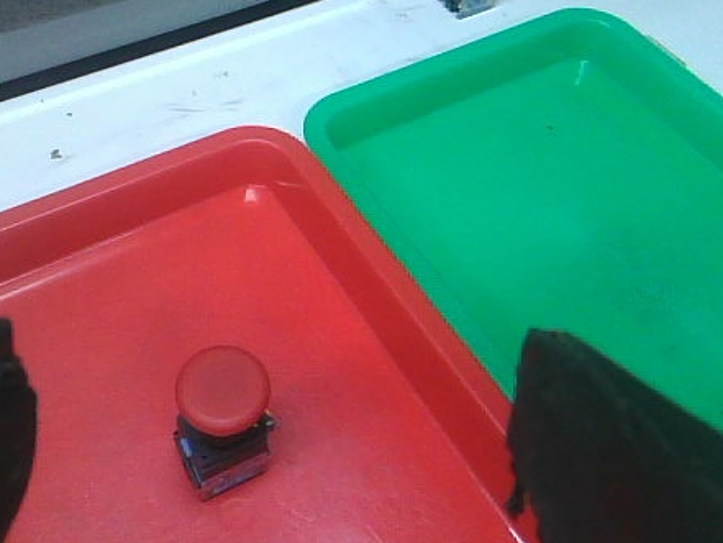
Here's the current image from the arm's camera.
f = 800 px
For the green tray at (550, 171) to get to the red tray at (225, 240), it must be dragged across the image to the left.
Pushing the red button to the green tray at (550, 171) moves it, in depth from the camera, farther
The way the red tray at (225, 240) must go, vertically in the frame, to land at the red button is down.
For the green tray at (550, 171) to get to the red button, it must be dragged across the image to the left.
